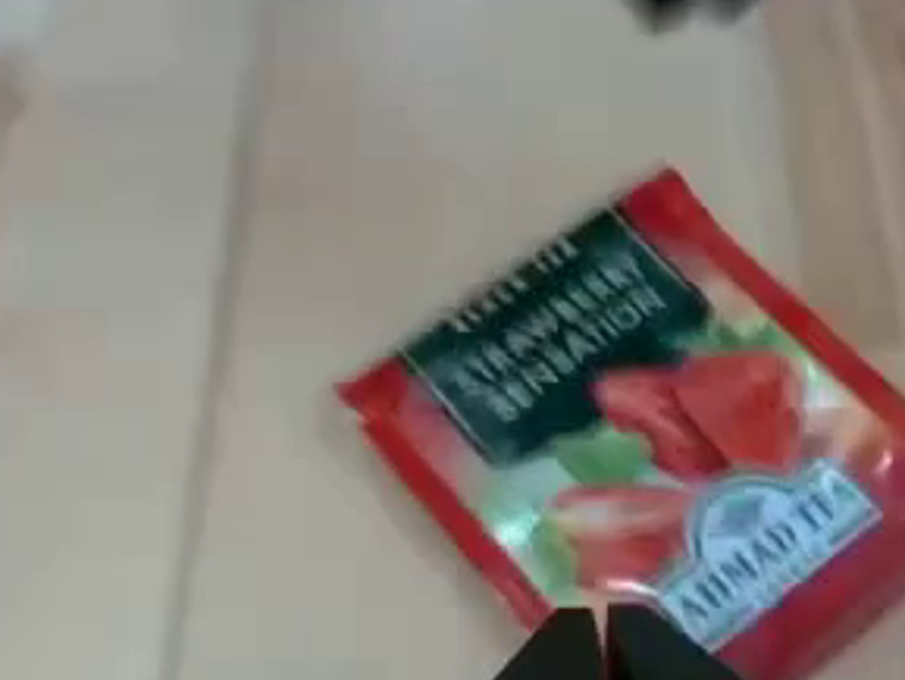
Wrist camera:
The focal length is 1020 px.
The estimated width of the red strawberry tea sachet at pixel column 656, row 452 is 6.3 cm.
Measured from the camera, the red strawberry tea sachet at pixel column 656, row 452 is 14.8 cm away.
